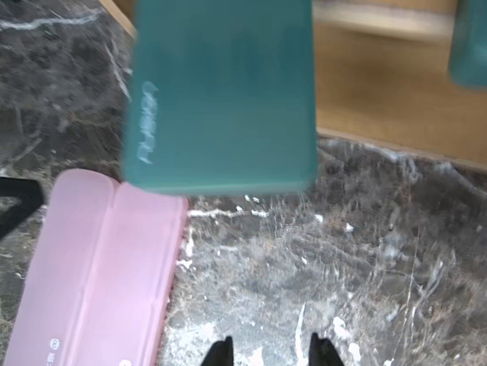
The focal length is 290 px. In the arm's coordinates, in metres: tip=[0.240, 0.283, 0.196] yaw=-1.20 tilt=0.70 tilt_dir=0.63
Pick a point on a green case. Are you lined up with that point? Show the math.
Green case: at (221, 85)
Where the gripper would land if lowered vertically: (310, 283)
Error right in the picture ≈ -0.016 m
Error up in the picture ≈ 0.081 m
Picture right, in the arm's axes = (cos(yaw), sin(yaw)) = (cos(-1.20), sin(-1.20)) = (0.362, -0.932)
Picture up, in the arm's axes = (-sin(yaw), cos(yaw)) = (0.932, 0.362)
Move = error right × picture right + error up × picture up = -0.016 × (0.362, -0.932) + 0.081 × (0.932, 0.362) = (0.070, 0.044) m
Target = tip + move = (0.240, 0.283) + (0.070, 0.044) = (0.310, 0.327) m
Distance to move = √(0.070² + 0.044²) = 0.083 m
Lined up (within 0.02 m)? 0.083 ≥ 0.02, so no
